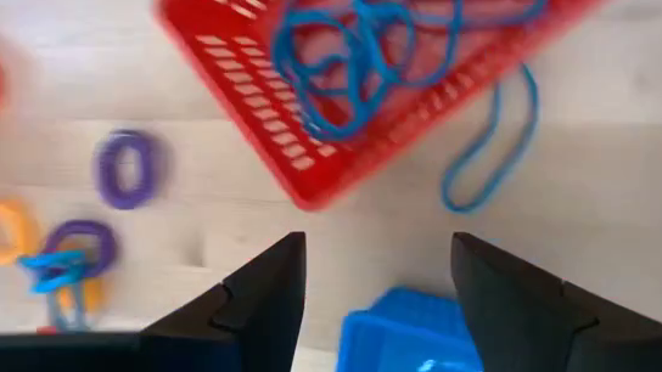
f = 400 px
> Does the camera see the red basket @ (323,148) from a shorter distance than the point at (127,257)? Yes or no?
yes
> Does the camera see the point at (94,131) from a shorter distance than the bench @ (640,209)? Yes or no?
no
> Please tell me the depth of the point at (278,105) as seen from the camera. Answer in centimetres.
18.9 centimetres
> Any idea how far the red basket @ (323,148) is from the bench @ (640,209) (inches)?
5.9 inches
